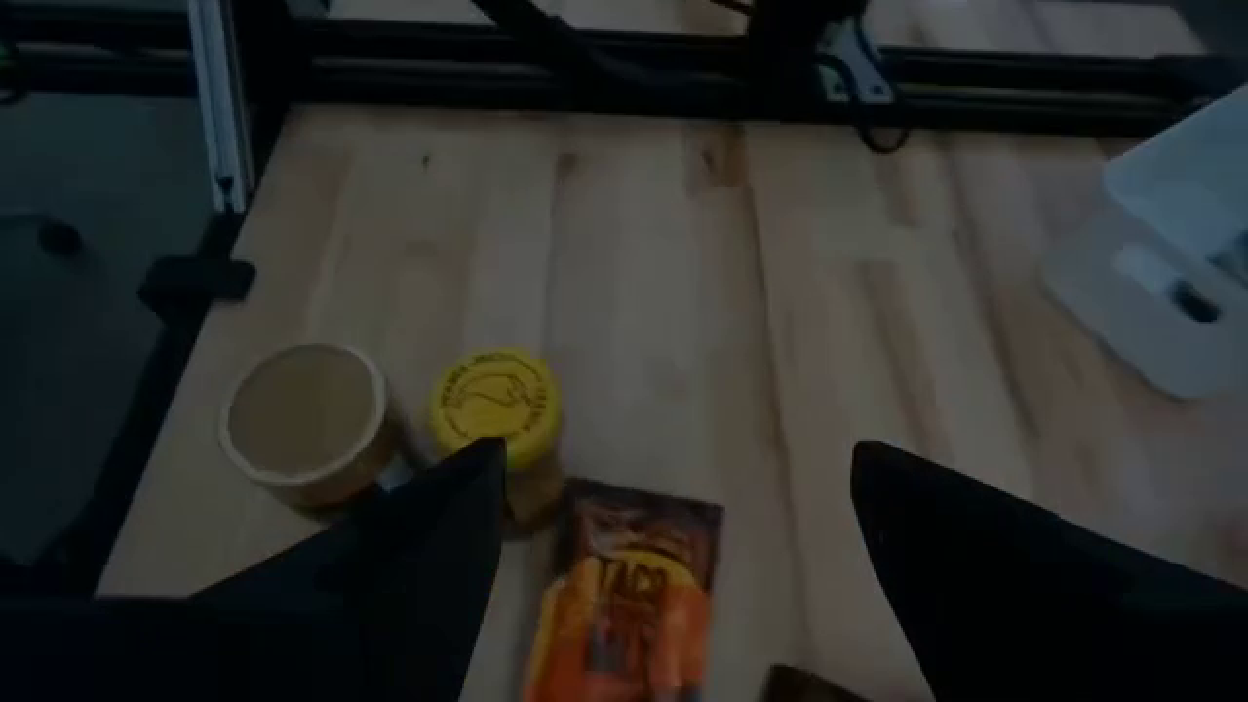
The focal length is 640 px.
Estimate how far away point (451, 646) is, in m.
0.082
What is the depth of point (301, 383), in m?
0.238
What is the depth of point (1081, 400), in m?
0.372
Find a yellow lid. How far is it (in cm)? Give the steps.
Pixel: (496, 392)
Opposite edges: (435, 390), (559, 420)
Apparent size = √((559 - 435)² + (420 - 390)²) = 128 px
True size ≈ 4.7 cm
Distance = focal length · true size / apparent size = 640 · 4.7 / 128 = 23.5 cm
